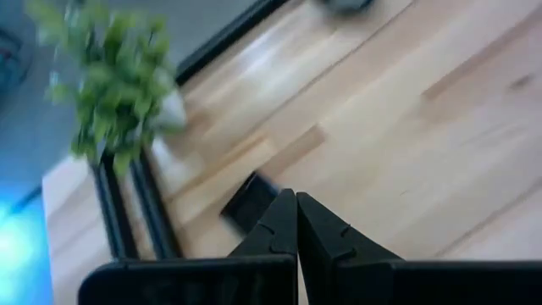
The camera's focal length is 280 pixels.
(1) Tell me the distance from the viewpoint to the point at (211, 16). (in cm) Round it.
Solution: 152
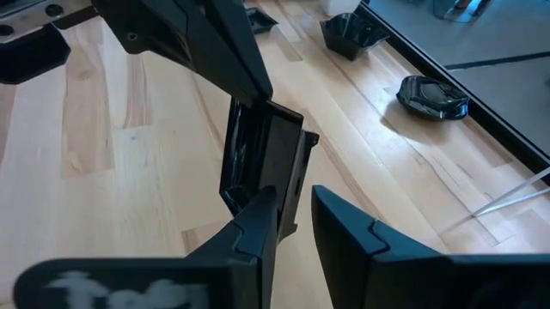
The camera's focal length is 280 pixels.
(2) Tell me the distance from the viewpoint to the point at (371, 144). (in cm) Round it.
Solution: 33
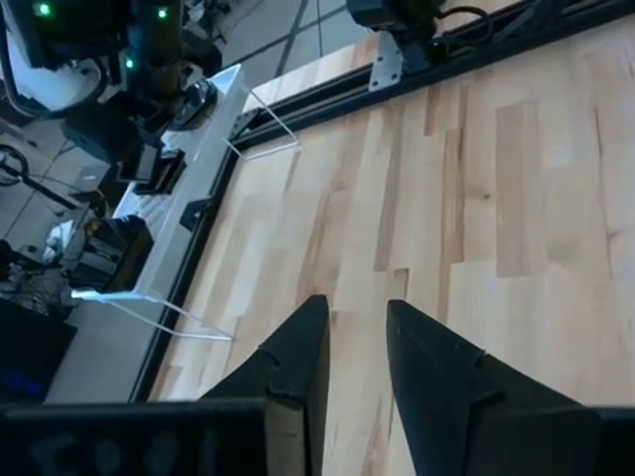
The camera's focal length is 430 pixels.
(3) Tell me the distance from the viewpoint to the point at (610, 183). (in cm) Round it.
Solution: 37
